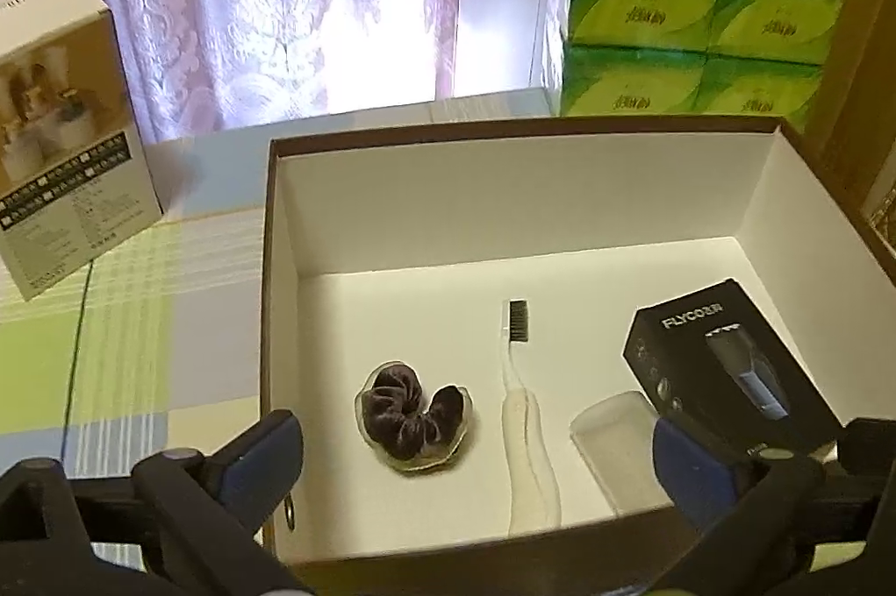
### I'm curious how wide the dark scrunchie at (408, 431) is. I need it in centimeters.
5.5

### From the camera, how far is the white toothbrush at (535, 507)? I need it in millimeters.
338

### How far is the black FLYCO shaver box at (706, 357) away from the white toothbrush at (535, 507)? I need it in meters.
0.130

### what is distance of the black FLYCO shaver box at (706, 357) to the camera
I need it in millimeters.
362

